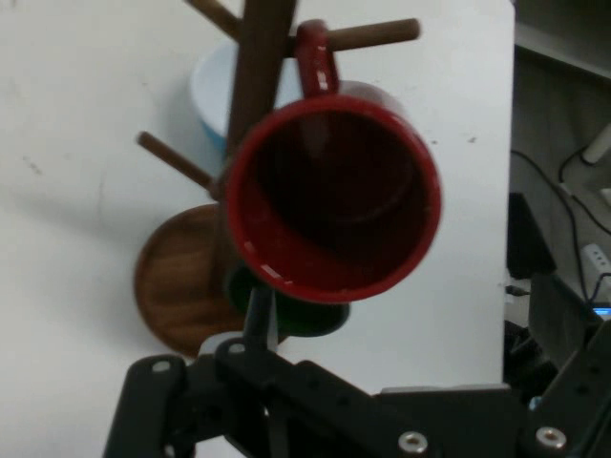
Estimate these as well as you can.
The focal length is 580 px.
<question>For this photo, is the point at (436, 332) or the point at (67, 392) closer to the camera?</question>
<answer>the point at (67, 392)</answer>
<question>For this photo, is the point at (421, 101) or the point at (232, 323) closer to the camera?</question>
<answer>the point at (232, 323)</answer>
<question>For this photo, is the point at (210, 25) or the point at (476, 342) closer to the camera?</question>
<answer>the point at (476, 342)</answer>
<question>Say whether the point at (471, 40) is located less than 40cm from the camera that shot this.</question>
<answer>no</answer>
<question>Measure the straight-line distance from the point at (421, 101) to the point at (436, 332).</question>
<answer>28.0cm</answer>
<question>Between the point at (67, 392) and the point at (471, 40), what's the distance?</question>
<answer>61.1cm</answer>
